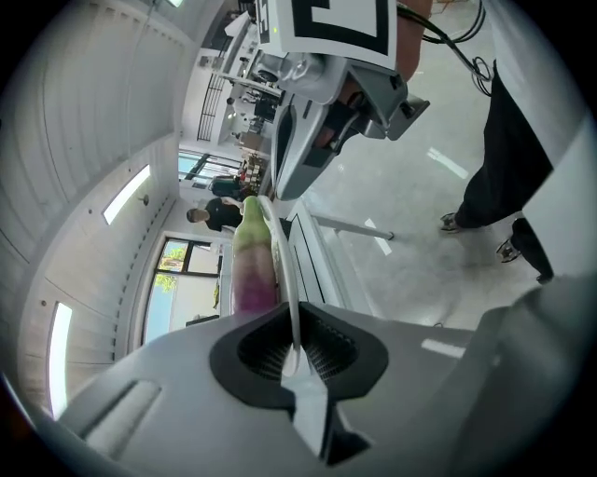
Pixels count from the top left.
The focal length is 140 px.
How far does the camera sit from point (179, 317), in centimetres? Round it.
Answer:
Around 190 centimetres
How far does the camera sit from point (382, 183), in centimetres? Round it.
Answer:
Around 98 centimetres
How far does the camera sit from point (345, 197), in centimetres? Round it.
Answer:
Around 136 centimetres
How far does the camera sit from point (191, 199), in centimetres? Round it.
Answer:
Around 338 centimetres
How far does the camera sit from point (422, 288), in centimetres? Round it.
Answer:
Around 65 centimetres
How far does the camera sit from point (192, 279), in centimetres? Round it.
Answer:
Around 246 centimetres
